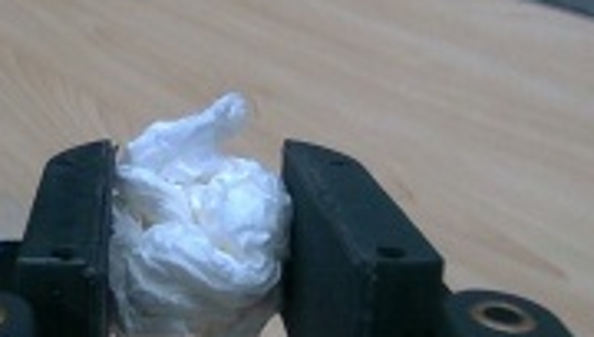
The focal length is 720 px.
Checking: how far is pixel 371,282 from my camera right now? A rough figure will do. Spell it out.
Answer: Seventy-seven millimetres.
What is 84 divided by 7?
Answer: It is 12
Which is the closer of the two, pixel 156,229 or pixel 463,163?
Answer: Pixel 156,229.
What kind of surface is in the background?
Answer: A light wood-grain surface
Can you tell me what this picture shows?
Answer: A crumpled white wad of thin material is held between two black gripper jaws above a light wood-grain surface.
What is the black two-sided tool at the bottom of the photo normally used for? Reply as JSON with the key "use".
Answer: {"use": "gripping and holding objects"}
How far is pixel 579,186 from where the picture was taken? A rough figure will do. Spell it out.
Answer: Three hundred seventy-five millimetres.
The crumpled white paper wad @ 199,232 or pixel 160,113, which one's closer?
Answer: The crumpled white paper wad @ 199,232.
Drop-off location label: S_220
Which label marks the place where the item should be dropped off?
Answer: The item should go to the location labelled S_220.
